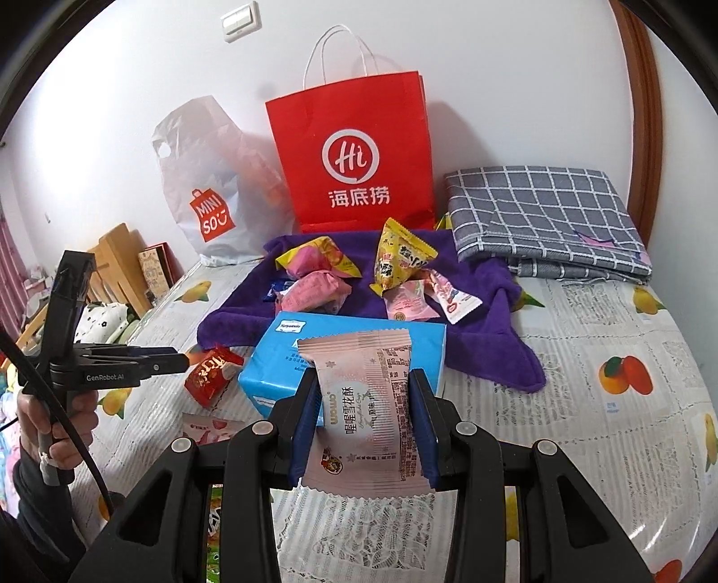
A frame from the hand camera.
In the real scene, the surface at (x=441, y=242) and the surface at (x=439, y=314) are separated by 6 inches, point to point.
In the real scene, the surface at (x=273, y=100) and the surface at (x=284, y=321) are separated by 13 inches, point to point.
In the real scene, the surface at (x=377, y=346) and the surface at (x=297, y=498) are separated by 6 inches, point to point.
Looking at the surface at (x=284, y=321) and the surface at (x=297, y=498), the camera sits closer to the surface at (x=297, y=498).
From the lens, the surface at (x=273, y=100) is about 12 inches away.
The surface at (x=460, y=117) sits 15 inches from the camera.
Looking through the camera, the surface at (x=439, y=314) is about 11 inches away.
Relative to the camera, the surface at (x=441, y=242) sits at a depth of 15 inches.
